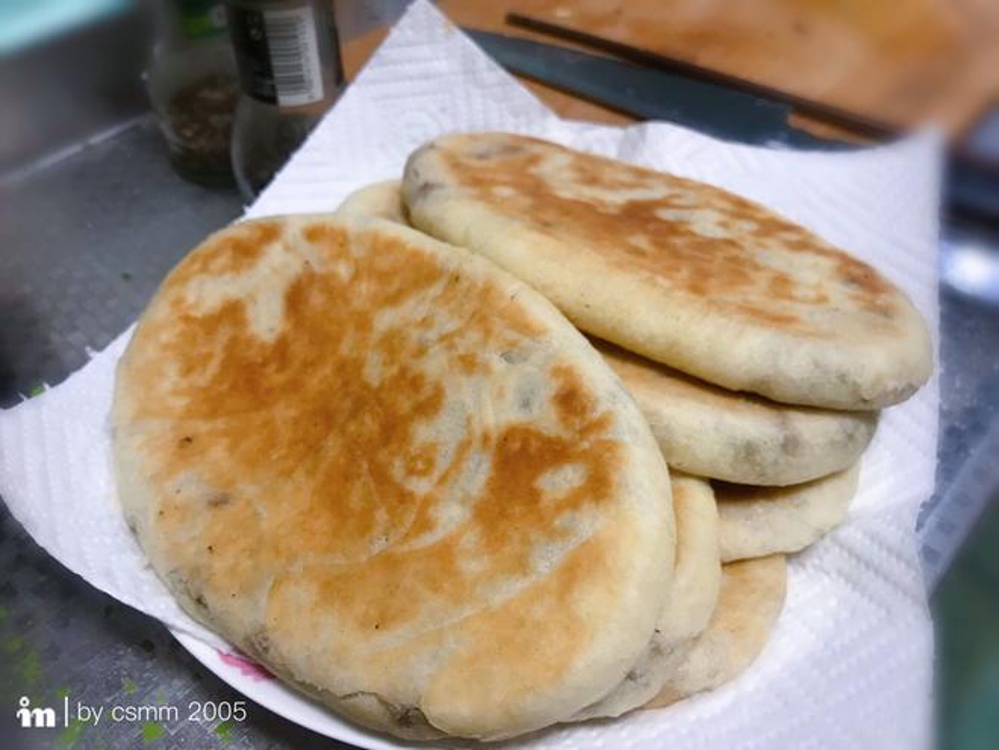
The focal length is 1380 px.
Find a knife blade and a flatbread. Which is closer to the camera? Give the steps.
Knife blade: at (648, 93), depth ≈ 49.7 cm
Flatbread: at (391, 476), depth ≈ 32.7 cm
Compare the depths: 32.7 < 49.7
Answer: flatbread
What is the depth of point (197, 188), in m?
0.50
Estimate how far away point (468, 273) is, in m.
0.34
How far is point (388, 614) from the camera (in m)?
0.31
